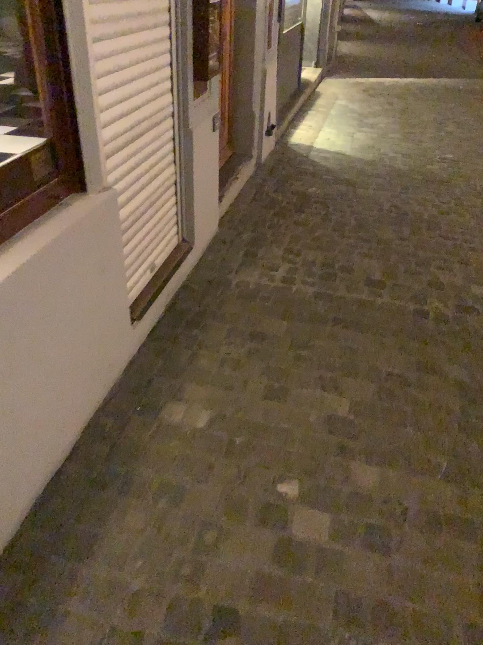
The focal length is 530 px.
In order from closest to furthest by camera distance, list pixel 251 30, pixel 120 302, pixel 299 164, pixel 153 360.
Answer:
pixel 120 302 < pixel 153 360 < pixel 251 30 < pixel 299 164

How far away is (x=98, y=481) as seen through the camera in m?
1.54

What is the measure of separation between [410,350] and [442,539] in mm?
888

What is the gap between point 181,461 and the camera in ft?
5.34

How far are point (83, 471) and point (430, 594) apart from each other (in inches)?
39.2

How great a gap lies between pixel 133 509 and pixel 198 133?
69.6 inches

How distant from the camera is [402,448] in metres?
1.74

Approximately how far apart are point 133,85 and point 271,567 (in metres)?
1.59

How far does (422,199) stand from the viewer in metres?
3.76

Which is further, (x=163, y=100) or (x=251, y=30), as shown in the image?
(x=251, y=30)

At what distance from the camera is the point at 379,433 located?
5.88 feet

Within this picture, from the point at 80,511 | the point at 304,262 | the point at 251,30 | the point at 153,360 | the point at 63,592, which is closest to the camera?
the point at 63,592

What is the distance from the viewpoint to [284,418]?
182 centimetres

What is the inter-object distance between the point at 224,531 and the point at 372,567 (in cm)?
40

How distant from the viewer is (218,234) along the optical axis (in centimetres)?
303

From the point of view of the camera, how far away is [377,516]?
1.51 m

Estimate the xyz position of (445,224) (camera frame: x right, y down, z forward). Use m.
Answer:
(1.31, -0.58, 3.39)

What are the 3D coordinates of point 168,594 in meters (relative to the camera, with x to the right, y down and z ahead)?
(-0.17, 0.67, 1.28)

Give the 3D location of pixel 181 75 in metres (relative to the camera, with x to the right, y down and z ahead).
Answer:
(-0.25, -1.02, 2.27)

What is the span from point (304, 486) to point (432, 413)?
0.61m

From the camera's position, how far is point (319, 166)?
426 cm

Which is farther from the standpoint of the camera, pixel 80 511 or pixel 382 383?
pixel 382 383

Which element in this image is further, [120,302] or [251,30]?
[251,30]
